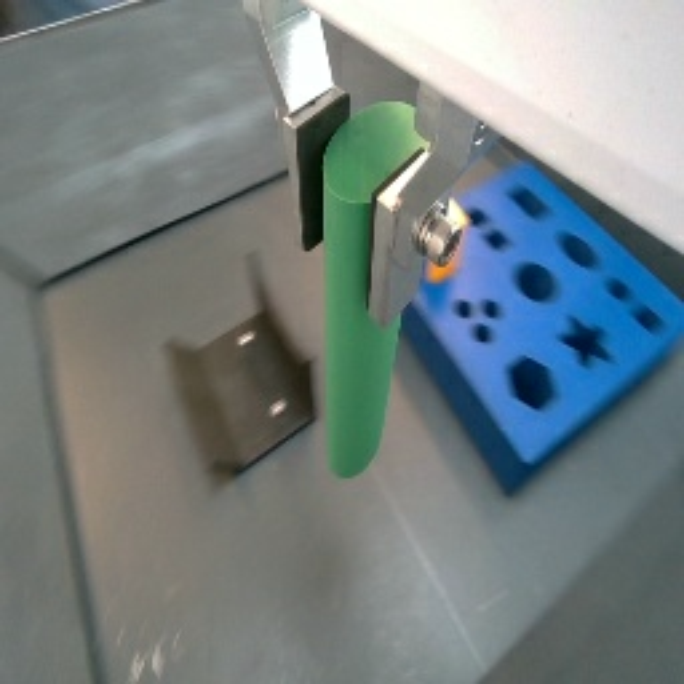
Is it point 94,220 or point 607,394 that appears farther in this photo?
point 94,220

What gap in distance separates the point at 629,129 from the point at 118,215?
57.2 cm

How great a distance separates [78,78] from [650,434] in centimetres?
69.8

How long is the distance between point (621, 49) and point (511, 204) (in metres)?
0.467

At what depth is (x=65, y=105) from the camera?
50.1cm

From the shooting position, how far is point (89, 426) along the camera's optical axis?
0.416 m

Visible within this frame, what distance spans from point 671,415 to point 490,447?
198 millimetres

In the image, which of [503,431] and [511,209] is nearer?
[503,431]

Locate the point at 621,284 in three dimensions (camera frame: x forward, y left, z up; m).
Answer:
(0.427, -0.297, 0.045)

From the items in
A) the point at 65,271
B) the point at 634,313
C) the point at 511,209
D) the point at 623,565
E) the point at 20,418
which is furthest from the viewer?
the point at 65,271

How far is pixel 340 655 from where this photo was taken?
31.8 cm

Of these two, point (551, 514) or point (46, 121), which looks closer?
point (551, 514)

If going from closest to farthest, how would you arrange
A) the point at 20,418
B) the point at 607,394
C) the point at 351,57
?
the point at 607,394
the point at 20,418
the point at 351,57

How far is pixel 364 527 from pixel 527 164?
15.42 inches

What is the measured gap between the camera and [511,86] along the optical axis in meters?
0.068

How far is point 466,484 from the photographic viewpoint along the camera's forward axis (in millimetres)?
380

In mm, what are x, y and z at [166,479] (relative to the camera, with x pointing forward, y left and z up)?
(388, 156, -97)

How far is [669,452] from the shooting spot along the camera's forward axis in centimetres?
38.9

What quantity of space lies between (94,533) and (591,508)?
0.441 metres

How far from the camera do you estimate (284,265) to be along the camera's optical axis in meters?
0.514

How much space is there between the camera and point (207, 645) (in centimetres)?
32.4

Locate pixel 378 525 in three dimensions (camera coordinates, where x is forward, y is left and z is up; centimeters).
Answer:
(36.5, -3.8, -12.1)

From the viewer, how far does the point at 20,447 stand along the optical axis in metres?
0.375
